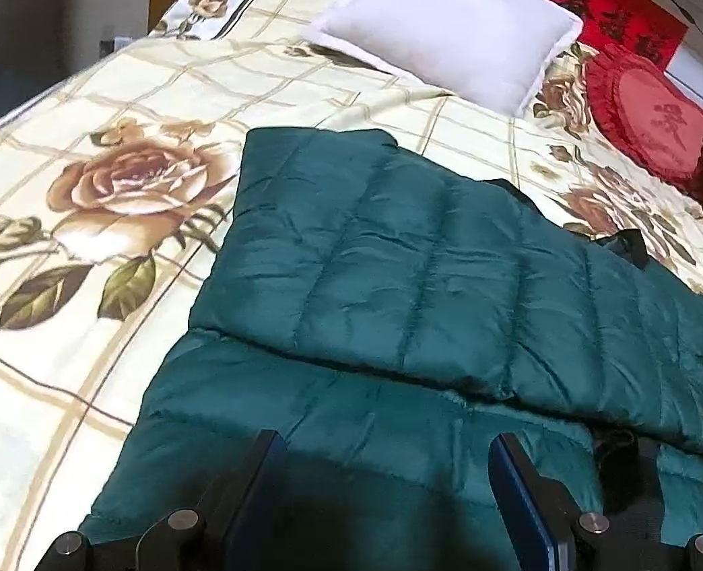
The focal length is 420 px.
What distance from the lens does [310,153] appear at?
252 mm

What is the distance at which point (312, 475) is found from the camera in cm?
14.2

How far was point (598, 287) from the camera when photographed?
0.731 feet

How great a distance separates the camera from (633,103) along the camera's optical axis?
0.788 meters

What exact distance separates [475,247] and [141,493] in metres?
0.199

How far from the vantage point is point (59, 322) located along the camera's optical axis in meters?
0.194

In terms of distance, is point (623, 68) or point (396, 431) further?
point (623, 68)

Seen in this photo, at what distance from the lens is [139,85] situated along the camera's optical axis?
1.302 feet

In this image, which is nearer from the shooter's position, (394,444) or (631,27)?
(394,444)

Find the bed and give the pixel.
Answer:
(21, 320)

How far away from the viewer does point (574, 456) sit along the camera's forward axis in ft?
0.550

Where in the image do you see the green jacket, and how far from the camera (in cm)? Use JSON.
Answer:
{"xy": [459, 307], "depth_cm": 18.9}

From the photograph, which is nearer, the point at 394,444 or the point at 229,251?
the point at 394,444

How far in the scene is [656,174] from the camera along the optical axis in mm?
785

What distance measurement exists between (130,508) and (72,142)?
14.12 inches

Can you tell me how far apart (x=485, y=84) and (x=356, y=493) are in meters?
0.670

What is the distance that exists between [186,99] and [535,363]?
42.4cm

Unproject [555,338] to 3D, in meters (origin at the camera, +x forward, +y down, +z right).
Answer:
(0.184, 0.024, 0.099)

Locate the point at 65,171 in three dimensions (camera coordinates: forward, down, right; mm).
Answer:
(292, -109, -250)
